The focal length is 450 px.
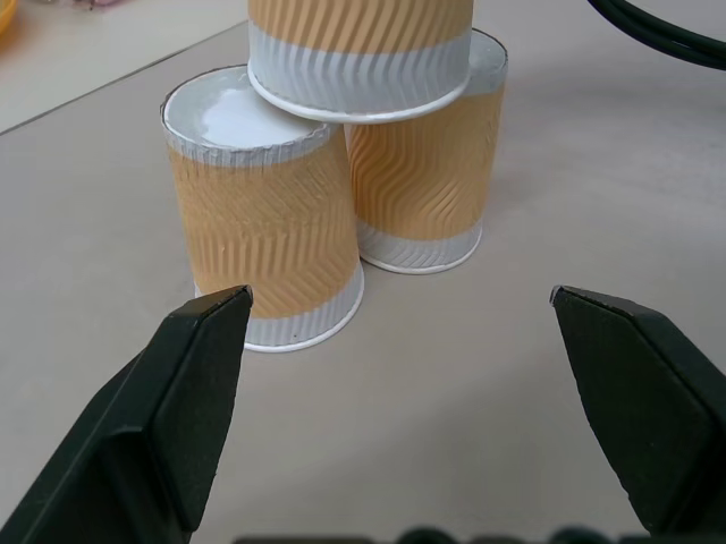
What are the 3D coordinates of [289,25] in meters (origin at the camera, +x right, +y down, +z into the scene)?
(-0.020, -0.069, 0.121)

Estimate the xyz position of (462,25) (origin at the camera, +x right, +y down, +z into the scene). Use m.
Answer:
(0.030, -0.075, 0.132)

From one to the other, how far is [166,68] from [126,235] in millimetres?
180

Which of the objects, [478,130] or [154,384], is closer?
[154,384]

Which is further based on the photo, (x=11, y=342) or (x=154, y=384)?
(x=11, y=342)

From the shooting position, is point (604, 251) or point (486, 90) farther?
point (604, 251)

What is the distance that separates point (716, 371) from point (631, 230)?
183mm

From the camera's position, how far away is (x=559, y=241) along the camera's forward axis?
0.218 m

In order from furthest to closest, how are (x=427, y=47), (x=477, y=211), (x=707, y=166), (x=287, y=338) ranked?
(x=707, y=166)
(x=477, y=211)
(x=287, y=338)
(x=427, y=47)

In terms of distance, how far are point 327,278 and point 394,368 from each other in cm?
4.3

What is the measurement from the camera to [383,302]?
0.194m

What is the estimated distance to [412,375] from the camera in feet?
0.557

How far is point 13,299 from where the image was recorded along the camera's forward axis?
0.613 ft

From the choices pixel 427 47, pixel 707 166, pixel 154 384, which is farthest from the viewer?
pixel 707 166

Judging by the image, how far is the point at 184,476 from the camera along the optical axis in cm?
6.5

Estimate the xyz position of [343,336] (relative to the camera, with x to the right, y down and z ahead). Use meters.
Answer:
(-0.008, 0.025, 0.181)

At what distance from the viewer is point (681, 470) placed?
0.206 feet

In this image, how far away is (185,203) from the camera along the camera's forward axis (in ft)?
0.489

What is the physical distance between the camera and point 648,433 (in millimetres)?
70

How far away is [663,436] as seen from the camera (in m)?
0.067

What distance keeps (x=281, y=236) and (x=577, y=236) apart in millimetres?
154

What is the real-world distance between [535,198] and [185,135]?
0.181 meters
